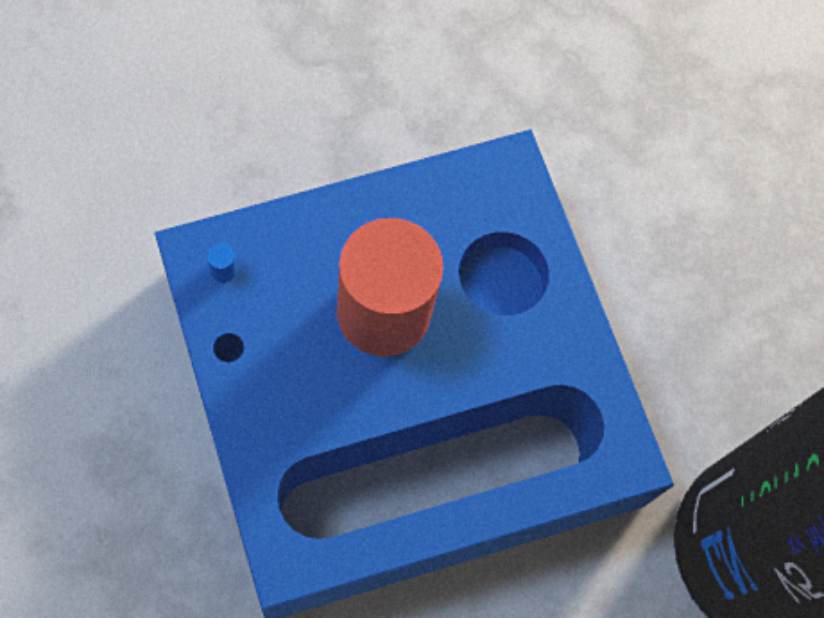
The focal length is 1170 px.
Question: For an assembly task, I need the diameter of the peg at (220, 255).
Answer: 0.7 cm.

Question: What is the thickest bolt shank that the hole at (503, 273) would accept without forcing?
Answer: 2.3 cm.

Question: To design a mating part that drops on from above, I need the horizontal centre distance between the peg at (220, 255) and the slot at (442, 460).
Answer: 7.4 cm.

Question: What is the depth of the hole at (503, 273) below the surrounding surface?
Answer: 0.9 cm.

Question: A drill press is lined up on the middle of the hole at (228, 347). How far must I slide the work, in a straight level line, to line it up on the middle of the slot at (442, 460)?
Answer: 6.1 cm.

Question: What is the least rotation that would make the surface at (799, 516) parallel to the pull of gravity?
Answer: 0°.

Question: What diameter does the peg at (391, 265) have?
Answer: 2.4 cm.

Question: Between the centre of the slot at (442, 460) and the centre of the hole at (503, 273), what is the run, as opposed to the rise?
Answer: 5.2 cm.

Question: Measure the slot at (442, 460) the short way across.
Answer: 2.1 cm.

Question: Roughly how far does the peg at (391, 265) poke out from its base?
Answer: 3.1 cm.

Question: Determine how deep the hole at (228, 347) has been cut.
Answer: 1.0 cm.

